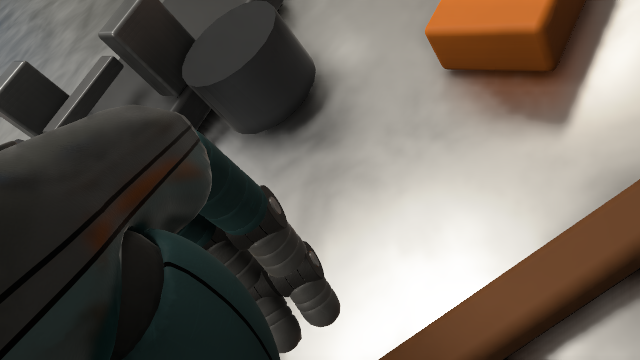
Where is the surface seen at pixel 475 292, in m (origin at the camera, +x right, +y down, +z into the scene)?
(0.056, 0.041, 0.201)

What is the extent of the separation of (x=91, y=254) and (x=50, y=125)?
34.2cm

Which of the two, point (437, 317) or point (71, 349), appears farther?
point (437, 317)

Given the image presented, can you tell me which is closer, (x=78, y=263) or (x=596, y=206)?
(x=78, y=263)

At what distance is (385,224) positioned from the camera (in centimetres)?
25.7

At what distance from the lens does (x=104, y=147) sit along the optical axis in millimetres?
97

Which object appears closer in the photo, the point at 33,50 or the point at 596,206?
the point at 596,206

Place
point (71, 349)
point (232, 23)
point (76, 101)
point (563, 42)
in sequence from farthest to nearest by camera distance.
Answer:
point (76, 101) → point (232, 23) → point (563, 42) → point (71, 349)

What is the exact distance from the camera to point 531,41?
24.4 centimetres

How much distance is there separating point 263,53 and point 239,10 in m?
0.055

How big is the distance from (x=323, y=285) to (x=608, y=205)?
10.2cm

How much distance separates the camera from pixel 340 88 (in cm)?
33.1

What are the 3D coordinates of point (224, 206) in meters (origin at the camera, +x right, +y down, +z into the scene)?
(-0.027, 0.007, 0.155)

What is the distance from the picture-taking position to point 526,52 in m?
0.251

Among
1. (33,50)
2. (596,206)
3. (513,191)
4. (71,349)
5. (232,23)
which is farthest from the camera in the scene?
(33,50)

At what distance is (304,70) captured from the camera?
1.120ft

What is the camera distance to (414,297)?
228mm

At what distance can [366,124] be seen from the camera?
30.2cm

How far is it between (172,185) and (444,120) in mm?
190

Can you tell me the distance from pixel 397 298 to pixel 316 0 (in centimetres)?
25.0

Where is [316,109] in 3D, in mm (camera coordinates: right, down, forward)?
(-2, -42, 332)

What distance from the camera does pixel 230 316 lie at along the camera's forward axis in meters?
0.093
